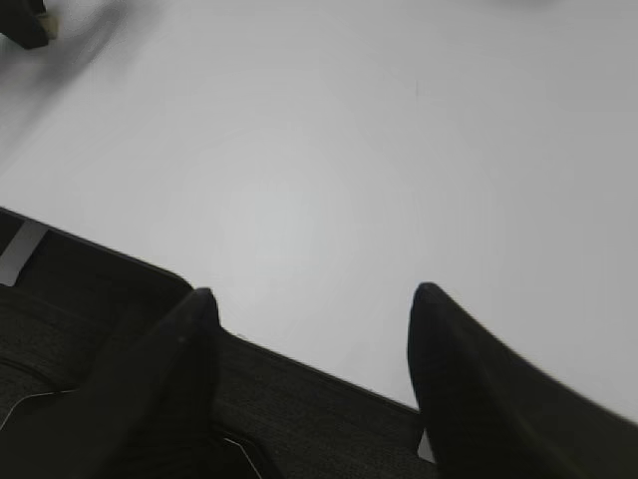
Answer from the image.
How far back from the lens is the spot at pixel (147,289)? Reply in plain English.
The estimated depth of the spot at pixel (147,289) from the camera is 102.9 cm.

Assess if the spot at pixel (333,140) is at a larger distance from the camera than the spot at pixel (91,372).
no

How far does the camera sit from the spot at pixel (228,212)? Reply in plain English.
In camera coordinates, the spot at pixel (228,212) has a depth of 35.0 cm.

